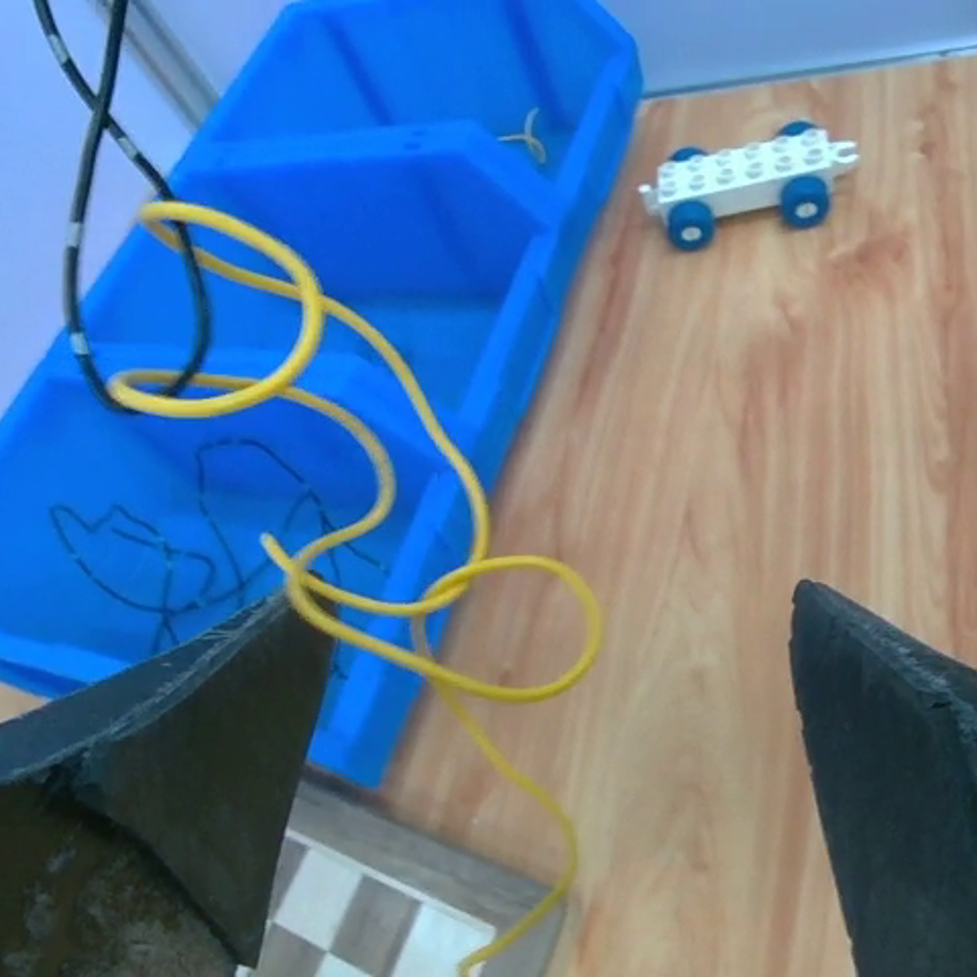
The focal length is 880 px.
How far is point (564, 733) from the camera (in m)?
0.385
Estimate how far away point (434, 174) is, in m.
0.462
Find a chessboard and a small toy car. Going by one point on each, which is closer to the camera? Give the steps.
Chessboard: pixel (391, 904), depth: about 34.3 cm
Small toy car: pixel (782, 171), depth: about 48.2 cm
Compare the depths: 34.3 < 48.2
Closer to the camera: chessboard
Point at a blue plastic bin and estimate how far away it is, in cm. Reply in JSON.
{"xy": [86, 554], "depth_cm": 48.2}
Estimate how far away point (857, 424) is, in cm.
41.9
